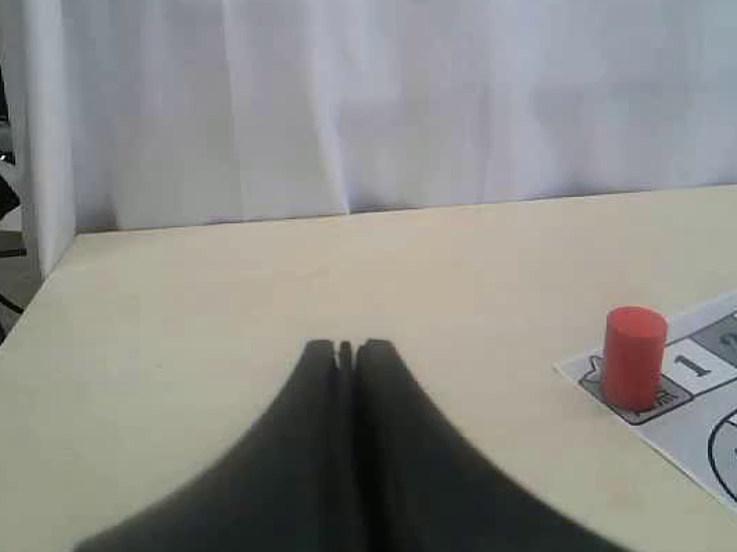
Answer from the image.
Measured from the camera, the closer of pixel (224, 419) and pixel (118, 22) is pixel (224, 419).
In camera coordinates, pixel (437, 347) has a depth of 49.0cm.
Going straight from pixel (224, 419) to pixel (171, 423) covers 3.3cm.
In camera coordinates, pixel (142, 169) has a depth of 64.5cm.
Of pixel (260, 257) and pixel (171, 423), the one in front from the camera's view is pixel (171, 423).
The range from the camera to pixel (85, 144) is 63.4cm.
